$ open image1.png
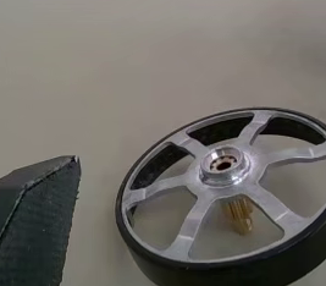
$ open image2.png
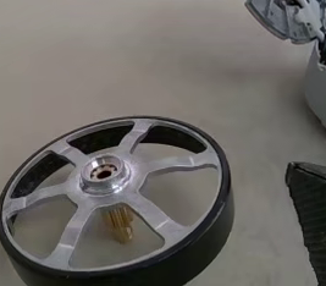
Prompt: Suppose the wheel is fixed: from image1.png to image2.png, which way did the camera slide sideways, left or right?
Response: right

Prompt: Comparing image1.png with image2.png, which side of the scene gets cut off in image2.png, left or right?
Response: left

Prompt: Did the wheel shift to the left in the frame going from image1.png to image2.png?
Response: yes

